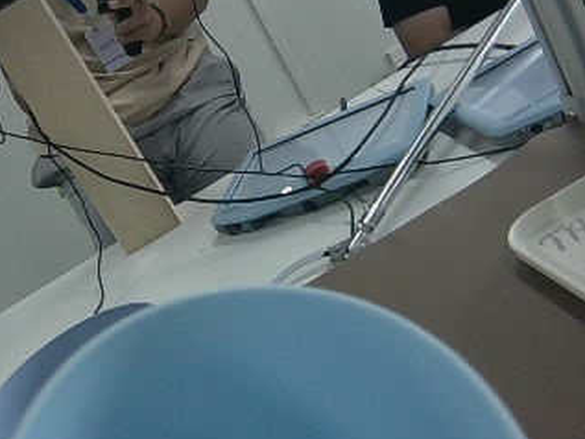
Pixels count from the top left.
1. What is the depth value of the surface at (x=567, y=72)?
65.4 cm
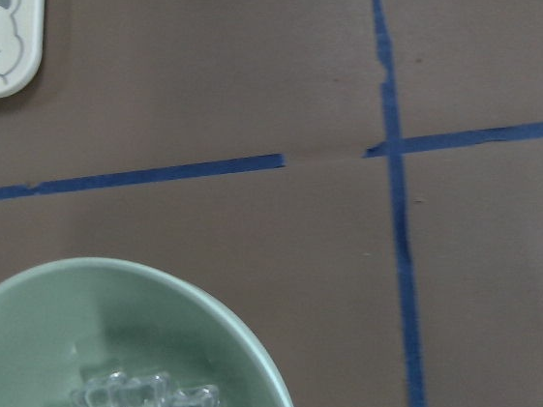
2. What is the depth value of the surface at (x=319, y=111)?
30.9 cm
